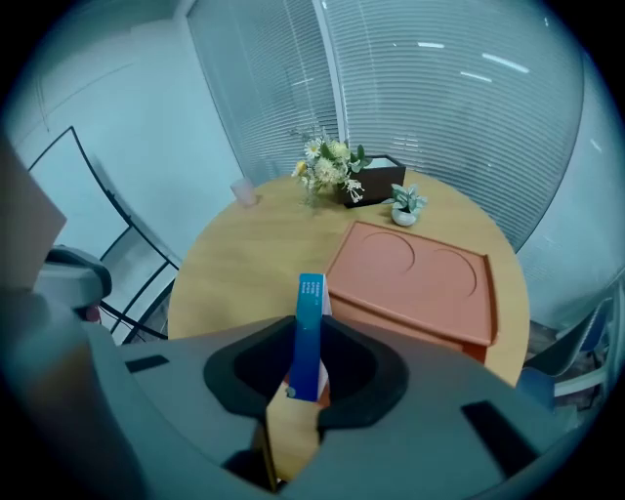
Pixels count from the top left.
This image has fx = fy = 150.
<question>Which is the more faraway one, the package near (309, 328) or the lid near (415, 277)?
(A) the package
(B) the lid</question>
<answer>B</answer>
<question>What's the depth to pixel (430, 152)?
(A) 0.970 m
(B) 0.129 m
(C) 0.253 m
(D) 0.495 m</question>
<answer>D</answer>
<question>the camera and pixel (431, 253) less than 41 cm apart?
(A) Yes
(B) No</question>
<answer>A</answer>
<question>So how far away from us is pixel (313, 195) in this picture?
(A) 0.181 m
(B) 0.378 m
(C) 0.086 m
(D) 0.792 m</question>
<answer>B</answer>
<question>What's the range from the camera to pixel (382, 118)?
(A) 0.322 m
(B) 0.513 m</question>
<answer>B</answer>
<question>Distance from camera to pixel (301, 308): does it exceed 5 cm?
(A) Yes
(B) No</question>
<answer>A</answer>
